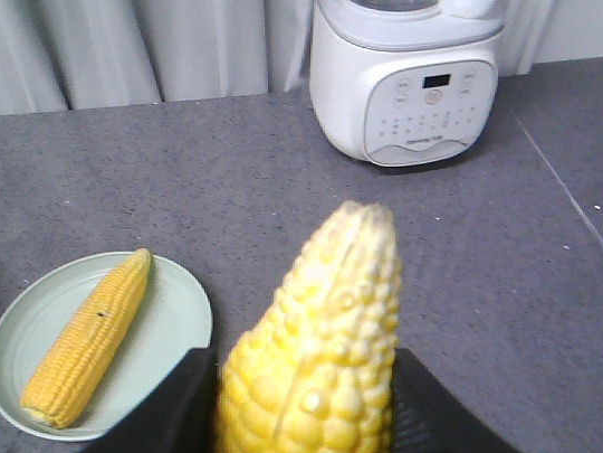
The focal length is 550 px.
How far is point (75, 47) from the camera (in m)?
0.75
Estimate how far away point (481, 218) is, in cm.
64.0
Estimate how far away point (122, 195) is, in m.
0.67
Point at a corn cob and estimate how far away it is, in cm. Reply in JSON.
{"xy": [59, 390], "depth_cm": 45.0}
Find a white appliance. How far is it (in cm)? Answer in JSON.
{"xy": [404, 69], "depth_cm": 57.6}
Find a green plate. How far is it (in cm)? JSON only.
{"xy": [173, 319], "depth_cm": 53.5}
